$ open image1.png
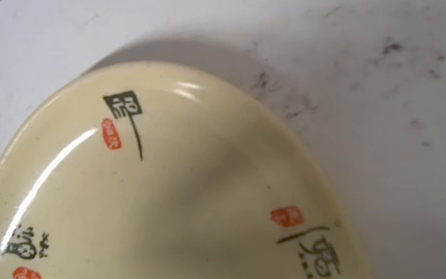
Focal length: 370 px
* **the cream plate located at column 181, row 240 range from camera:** 115 mm.
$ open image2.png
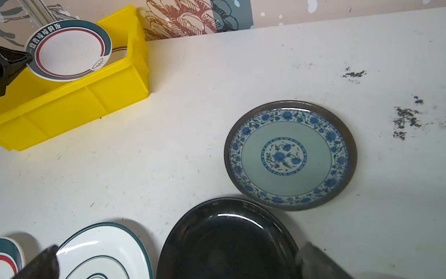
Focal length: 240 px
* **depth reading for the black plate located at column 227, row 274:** 271 mm.
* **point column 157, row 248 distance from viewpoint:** 306 mm.
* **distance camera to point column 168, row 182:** 356 mm.
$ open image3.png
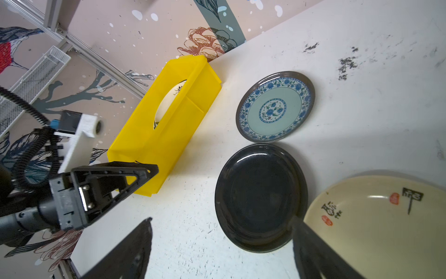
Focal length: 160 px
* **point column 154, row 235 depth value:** 353 mm.
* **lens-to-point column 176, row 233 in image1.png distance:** 115 mm.
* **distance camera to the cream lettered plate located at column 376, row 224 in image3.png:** 166 mm.
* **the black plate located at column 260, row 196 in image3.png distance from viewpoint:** 247 mm.
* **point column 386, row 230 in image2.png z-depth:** 272 mm.
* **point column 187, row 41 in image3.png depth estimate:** 569 mm.
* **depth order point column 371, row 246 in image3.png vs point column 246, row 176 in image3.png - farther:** Point column 246, row 176 in image3.png.
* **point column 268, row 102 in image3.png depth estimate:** 326 mm.
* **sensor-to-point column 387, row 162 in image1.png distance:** 101 mm.
